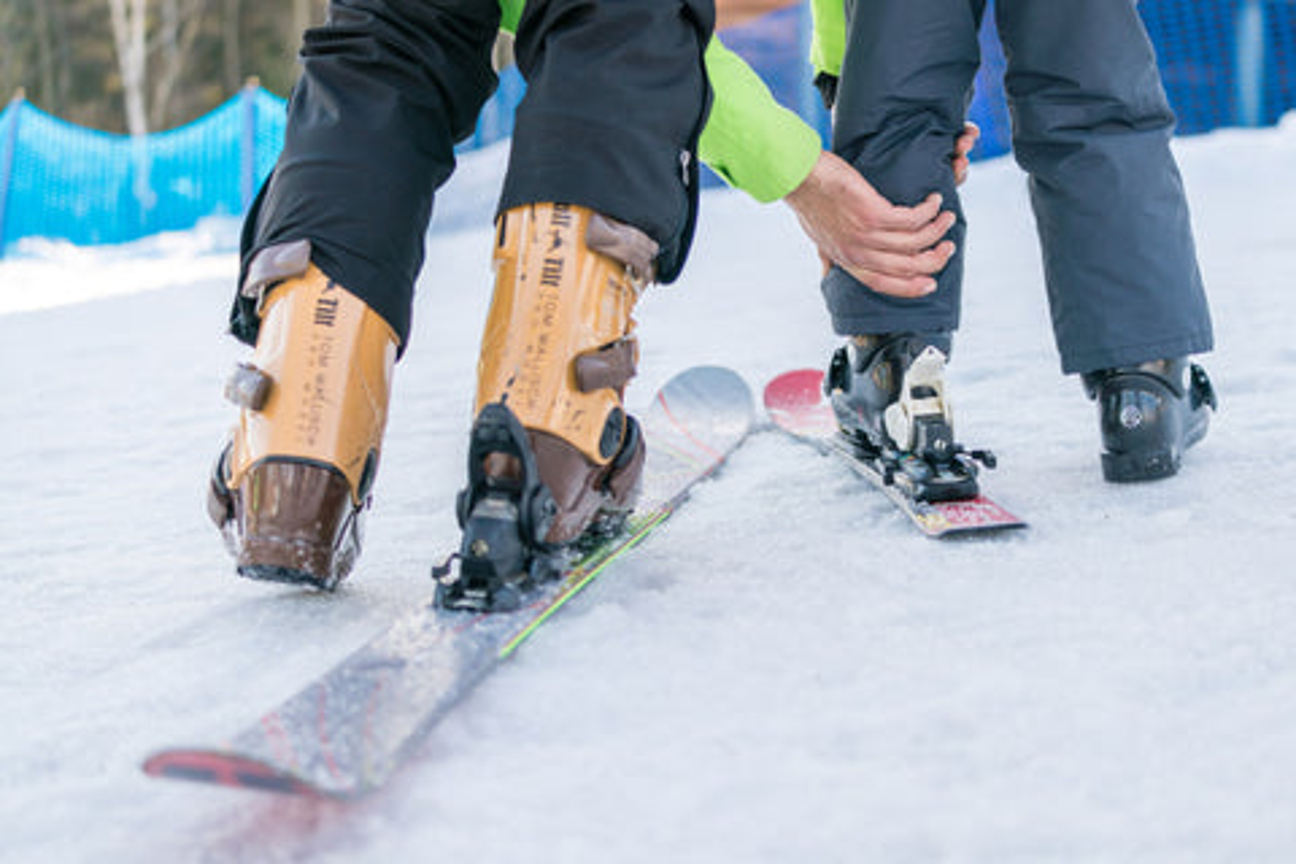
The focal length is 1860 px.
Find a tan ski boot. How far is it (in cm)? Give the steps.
Location: (549, 398)
Opposite edges: (511, 603), (587, 209)
Span in the image = sqrt((587 - 511)^2 + (603 - 209)^2) = 401 px
Real span: about 36.6 cm
Distance = focal length * real span / span in the image = 1860 * 36.6 / 401 = 169.8 cm
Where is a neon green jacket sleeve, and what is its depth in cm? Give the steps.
Location: (754, 130)
Opposite edges: (708, 47), (787, 193)
Span in the image = sqrt((787 - 708)^2 + (193 - 47)^2) = 166 px
Real span: about 16.9 cm
Distance = focal length * real span / span in the image = 1860 * 16.9 / 166 = 189.4 cm
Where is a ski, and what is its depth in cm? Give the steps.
Location: (457, 643)
Opposite edges: (176, 778), (749, 406)
Span in the image = sqrt((749 - 176)^2 + (778 - 406)^2) = 683 px
Real span: about 54.4 cm
Distance = focal length * real span / span in the image = 1860 * 54.4 / 683 = 148.1 cm
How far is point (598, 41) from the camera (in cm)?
168.7
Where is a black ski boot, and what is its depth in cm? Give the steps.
Location: (903, 417)
Opposite edges: (851, 341), (957, 498)
Span in the image = sqrt((957 - 851)^2 + (498 - 341)^2) = 189 px
Real span: about 21.6 cm
Distance = focal length * real span / span in the image = 1860 * 21.6 / 189 = 212.6 cm
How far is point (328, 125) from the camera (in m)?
1.781
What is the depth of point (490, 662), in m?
1.548
